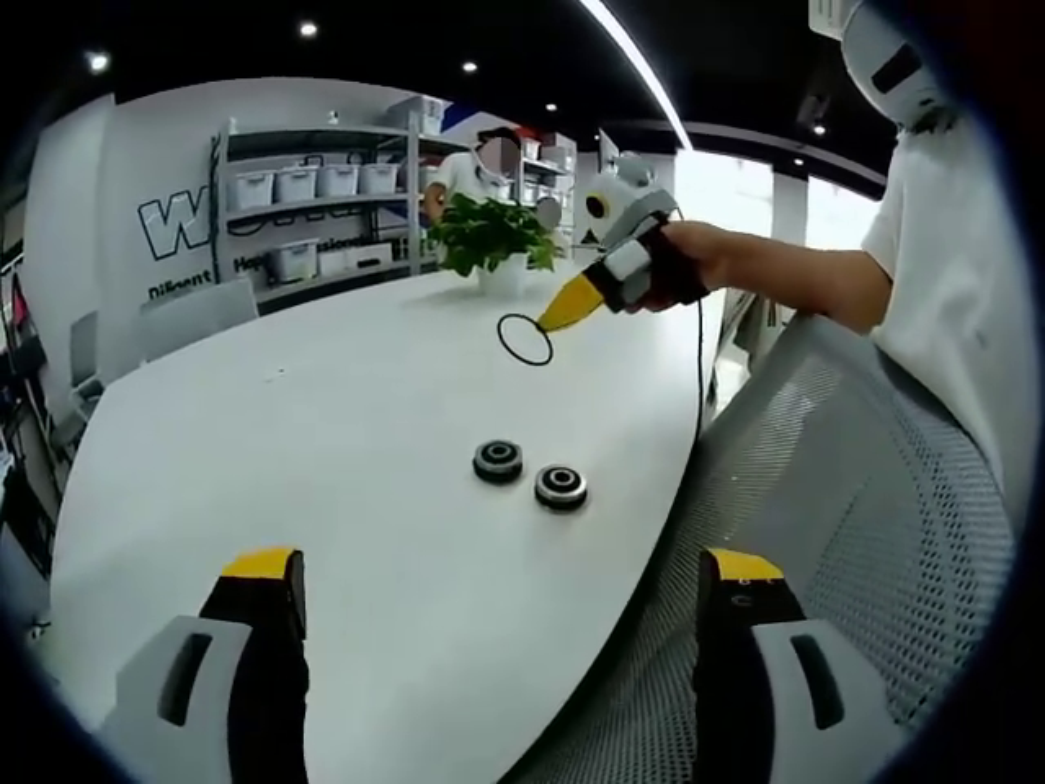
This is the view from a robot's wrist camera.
Q: Planning a pinch grasp on the small metal wheel at pixel (x=498, y=458): how wide is it in inches?
A: 1.6 inches
Q: Can you tell how far the leafy plant at pixel (x=480, y=232) is from the camera in inches?
A: 33.1 inches
Q: Work out how far the small metal wheel at pixel (x=498, y=458) is from the camera's viewpoint. In inches, please.
A: 11.4 inches
Q: What distance separates the small metal wheel at pixel (x=498, y=458) from the leafy plant at pixel (x=480, y=232) in inches?
A: 29.2 inches
